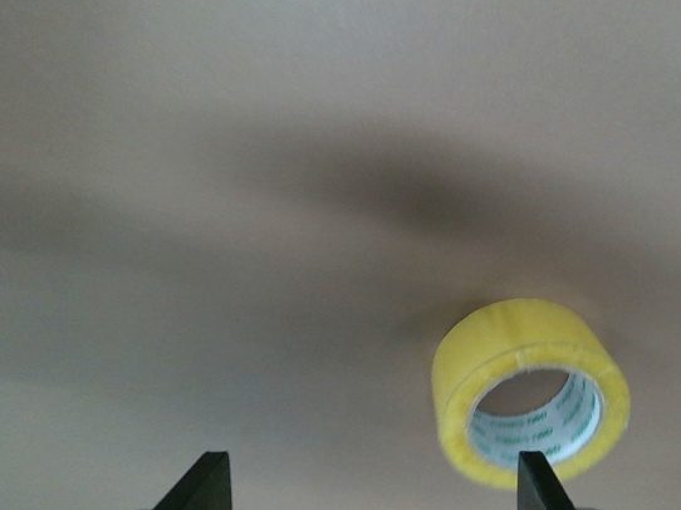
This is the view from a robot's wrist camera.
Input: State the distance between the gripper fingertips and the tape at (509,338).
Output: ~4.8 in
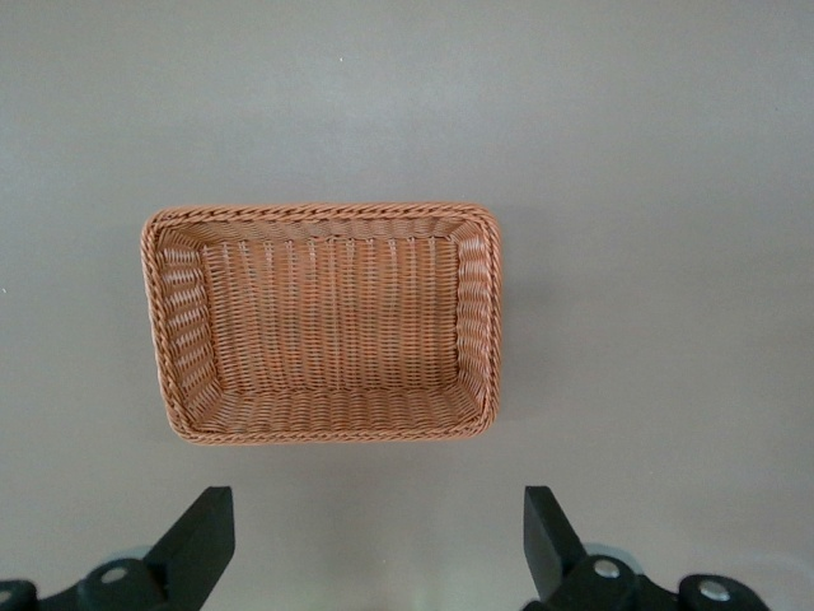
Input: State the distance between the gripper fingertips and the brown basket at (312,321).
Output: ~15.6 in
